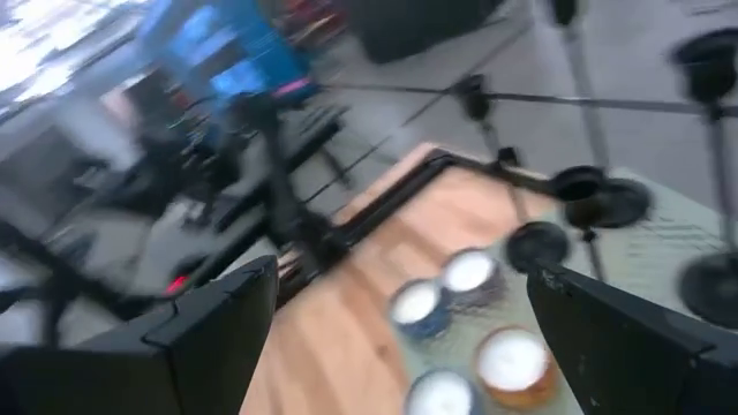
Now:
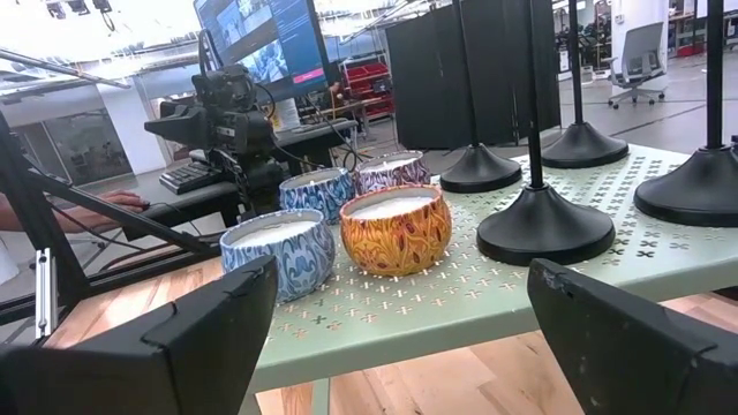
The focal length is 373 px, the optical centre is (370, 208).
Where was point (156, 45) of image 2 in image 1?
[74, 42]
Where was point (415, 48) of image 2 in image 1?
out of view
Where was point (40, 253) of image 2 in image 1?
hidden
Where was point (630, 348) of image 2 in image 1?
on the gripper
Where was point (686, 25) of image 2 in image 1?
out of view
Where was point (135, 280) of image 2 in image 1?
hidden
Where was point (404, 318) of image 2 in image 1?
out of view
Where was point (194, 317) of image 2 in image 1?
on the gripper
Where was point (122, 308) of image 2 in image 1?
hidden
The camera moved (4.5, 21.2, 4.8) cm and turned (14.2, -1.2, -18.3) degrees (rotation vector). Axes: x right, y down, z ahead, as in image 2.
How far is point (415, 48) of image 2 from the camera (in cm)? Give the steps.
In image 1: out of view, so can't triangulate
Depth by eye: about 389.0 cm
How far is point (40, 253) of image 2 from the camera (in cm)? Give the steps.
In image 1: hidden, so can't triangulate
Depth by eye: about 61.4 cm
